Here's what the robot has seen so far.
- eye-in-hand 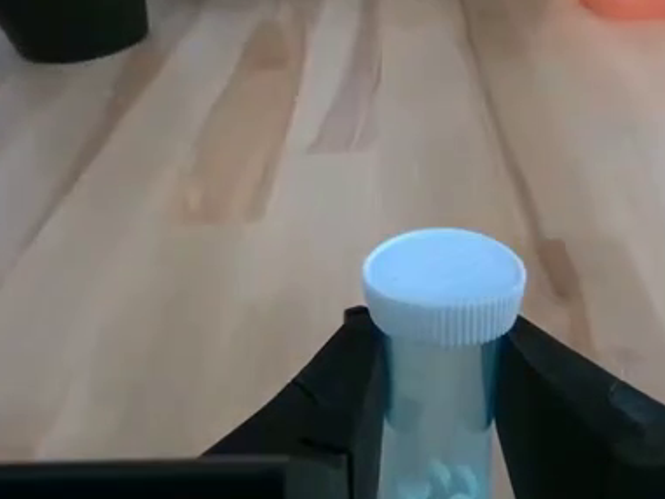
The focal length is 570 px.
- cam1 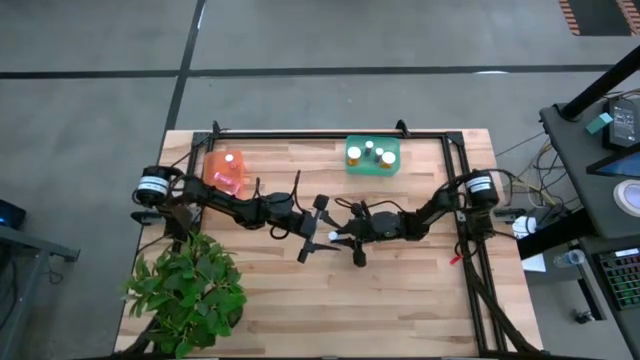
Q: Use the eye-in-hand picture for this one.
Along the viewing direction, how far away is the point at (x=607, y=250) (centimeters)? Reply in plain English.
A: The camera sees the point at (x=607, y=250) at a depth of 18.8 centimetres.
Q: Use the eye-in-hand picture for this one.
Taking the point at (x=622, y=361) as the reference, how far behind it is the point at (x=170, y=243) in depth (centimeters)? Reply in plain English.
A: From the viewpoint, the point at (x=170, y=243) is farther than the point at (x=622, y=361) by approximately 6.3 centimetres.
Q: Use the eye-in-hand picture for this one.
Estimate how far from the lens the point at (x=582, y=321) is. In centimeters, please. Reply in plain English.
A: The point at (x=582, y=321) has a depth from the camera of 16.6 centimetres.
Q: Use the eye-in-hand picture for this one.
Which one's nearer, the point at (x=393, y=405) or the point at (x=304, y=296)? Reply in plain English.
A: Of the two, the point at (x=393, y=405) and the point at (x=304, y=296), the one nearest the camera is the point at (x=393, y=405).
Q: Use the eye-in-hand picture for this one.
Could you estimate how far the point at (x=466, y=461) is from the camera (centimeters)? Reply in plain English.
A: Along the camera's viewing axis, the point at (x=466, y=461) is 9.3 centimetres out.
